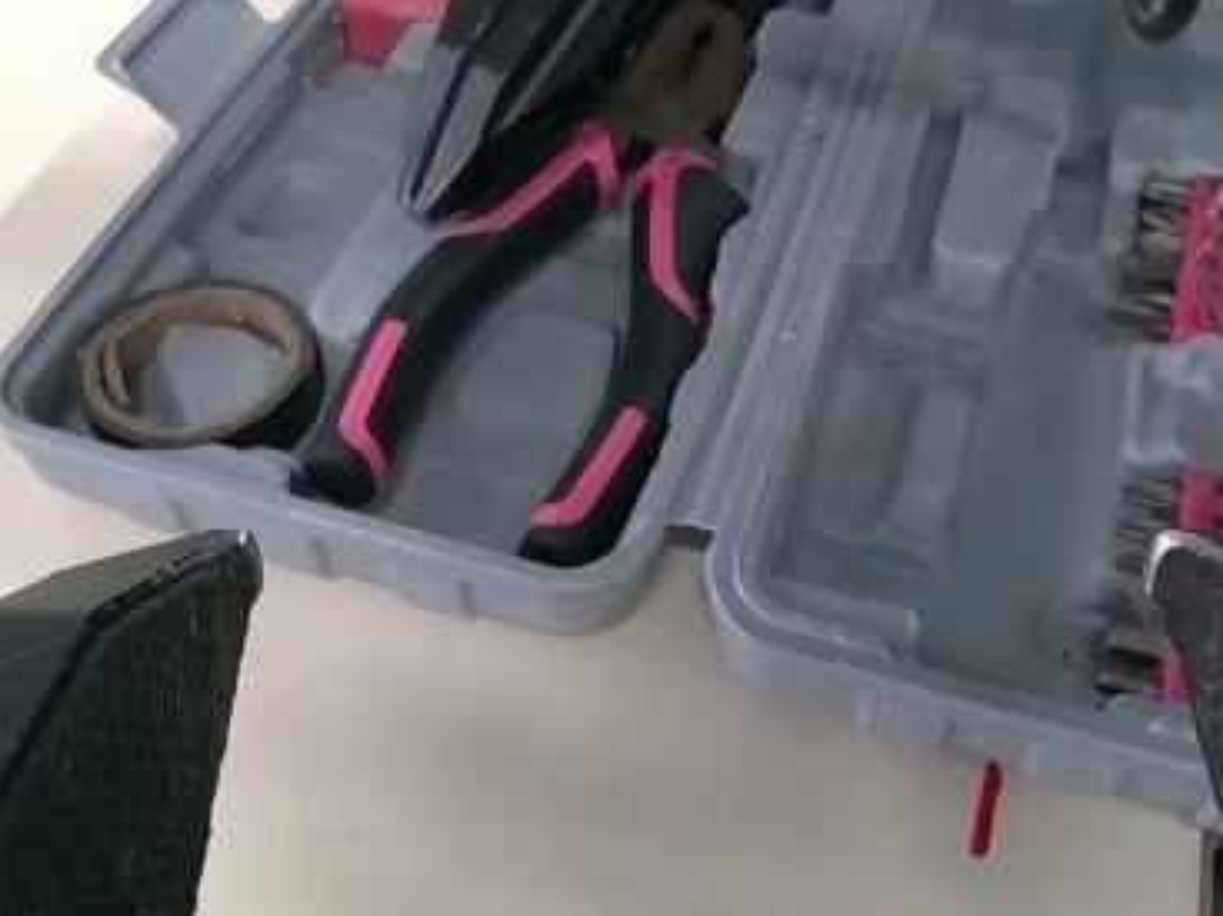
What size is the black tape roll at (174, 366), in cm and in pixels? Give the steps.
True size ≈ 4.5 cm
Edge pixels: (78, 366), (321, 366)
Size in the image = 321 - 78 = 243 px
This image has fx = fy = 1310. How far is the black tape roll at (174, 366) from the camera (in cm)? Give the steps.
Depth = focal length × true size / size in the image = 1310 × 4.5 / 243 = 24.3 cm
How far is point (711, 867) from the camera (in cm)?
19.2
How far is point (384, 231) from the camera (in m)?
0.262
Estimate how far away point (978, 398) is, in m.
0.240
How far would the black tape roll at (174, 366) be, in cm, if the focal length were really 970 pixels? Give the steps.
Depth = focal length × true size / size in the image = 970 × 4.5 / 243 = 18.0 cm
